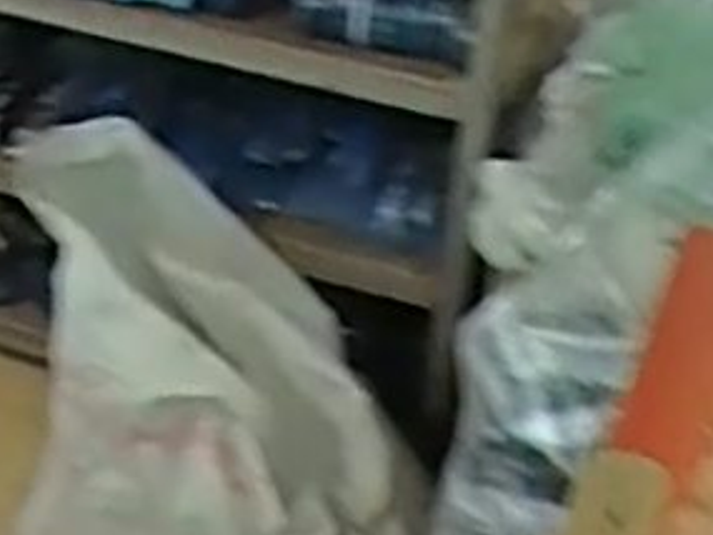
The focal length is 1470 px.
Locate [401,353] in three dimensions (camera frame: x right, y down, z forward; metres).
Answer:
(0.062, 0.120, 2.033)

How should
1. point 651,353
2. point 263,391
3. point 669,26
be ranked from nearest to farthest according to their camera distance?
point 651,353 → point 669,26 → point 263,391

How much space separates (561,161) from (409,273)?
373mm

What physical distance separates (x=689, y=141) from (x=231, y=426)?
0.745m

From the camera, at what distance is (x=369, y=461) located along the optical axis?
177.2 cm

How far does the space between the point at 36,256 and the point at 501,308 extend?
1154 millimetres

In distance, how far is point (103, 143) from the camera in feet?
6.133

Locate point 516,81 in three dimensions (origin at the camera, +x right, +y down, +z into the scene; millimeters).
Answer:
(203, -236, 1870)

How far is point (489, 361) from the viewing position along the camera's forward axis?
109.5 cm

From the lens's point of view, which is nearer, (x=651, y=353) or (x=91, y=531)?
(x=651, y=353)

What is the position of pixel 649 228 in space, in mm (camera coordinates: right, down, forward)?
(225, -30, 1129)

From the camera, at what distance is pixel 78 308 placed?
1707 millimetres

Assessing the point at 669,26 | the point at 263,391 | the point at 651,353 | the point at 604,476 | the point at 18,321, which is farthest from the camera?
the point at 18,321

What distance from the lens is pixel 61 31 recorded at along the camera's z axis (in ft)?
6.411

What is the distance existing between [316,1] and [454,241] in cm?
36.4

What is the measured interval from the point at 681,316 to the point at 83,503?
100.9 centimetres

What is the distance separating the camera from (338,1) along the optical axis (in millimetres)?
1836

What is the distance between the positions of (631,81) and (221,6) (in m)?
0.575

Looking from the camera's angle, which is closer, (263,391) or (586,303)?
(586,303)

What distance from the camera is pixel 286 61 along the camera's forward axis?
6.134ft

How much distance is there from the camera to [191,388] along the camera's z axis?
1662 mm

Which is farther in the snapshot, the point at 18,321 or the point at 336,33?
the point at 18,321

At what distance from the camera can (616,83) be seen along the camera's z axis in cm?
161.7
